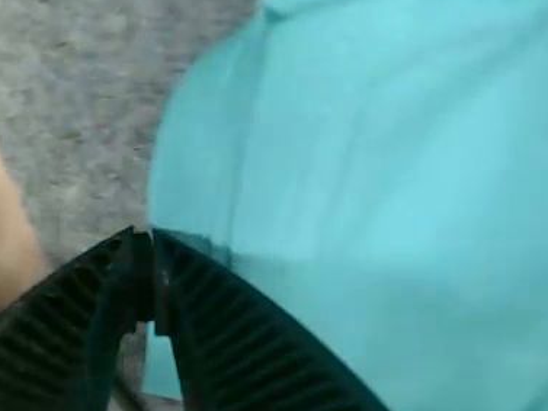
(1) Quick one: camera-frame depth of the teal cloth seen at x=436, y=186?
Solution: From the viewpoint of this photo, the teal cloth seen at x=436, y=186 is 0.117 m away.
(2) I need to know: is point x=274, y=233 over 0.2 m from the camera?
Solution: no
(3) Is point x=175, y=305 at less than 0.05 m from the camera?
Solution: no
